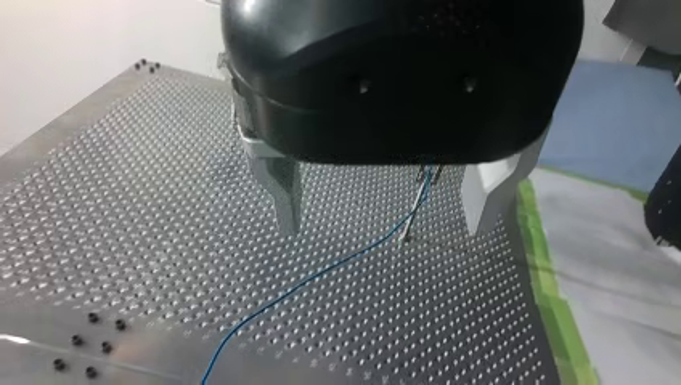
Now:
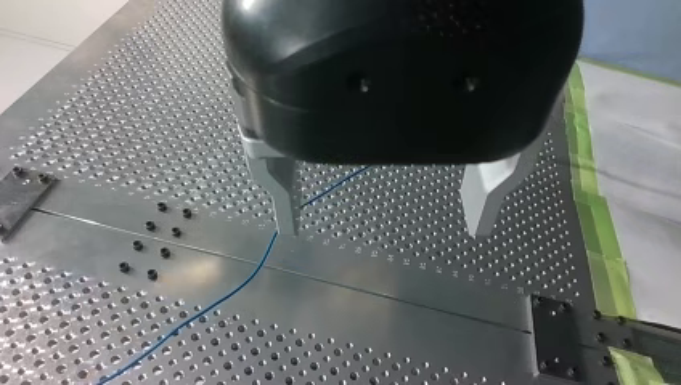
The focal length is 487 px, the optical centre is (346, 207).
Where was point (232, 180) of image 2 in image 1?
[174, 286]
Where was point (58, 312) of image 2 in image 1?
out of view
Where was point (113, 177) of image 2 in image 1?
[39, 284]
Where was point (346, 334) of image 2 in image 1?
out of view
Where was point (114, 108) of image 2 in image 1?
[51, 208]
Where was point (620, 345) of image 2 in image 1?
out of view
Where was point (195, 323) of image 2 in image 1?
out of view
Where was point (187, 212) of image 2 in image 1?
[120, 323]
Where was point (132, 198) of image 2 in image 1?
[59, 308]
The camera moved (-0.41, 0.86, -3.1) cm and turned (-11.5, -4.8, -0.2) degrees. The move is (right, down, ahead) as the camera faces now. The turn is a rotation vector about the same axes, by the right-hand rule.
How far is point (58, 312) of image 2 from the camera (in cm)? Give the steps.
Same point in image 1: out of view, so can't triangulate
Estimated depth: about 47.2 cm
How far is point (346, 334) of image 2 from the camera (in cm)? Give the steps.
Same point in image 1: out of view, so can't triangulate
Estimated depth: about 50.6 cm
